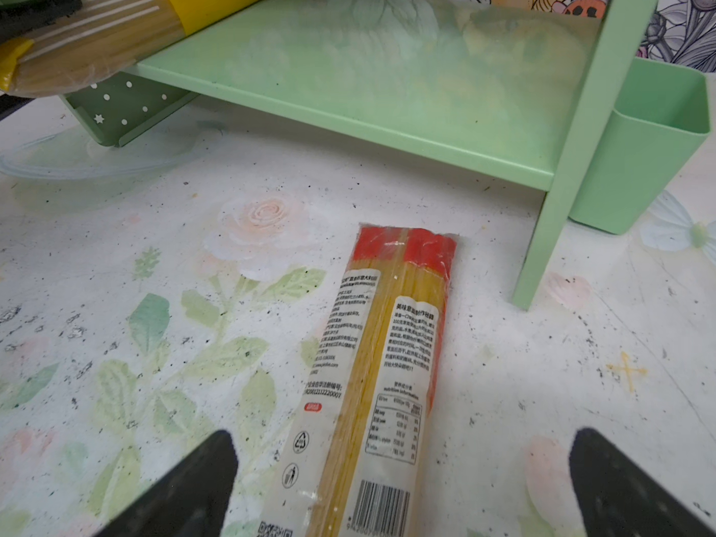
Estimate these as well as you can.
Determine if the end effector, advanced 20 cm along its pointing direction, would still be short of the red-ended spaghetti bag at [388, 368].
No

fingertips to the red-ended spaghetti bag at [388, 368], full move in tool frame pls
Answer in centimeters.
left: 0.6 / down: 6.9 / forward: 9.9

